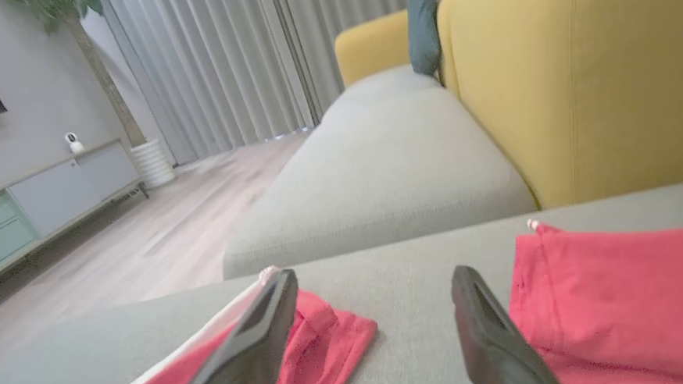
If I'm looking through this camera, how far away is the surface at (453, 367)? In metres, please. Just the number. 0.24
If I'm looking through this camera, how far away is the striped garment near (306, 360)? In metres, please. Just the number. 0.27
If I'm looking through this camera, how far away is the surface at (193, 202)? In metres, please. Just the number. 2.57
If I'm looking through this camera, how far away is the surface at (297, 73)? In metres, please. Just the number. 3.75
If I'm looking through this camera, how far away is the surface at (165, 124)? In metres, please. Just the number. 4.12
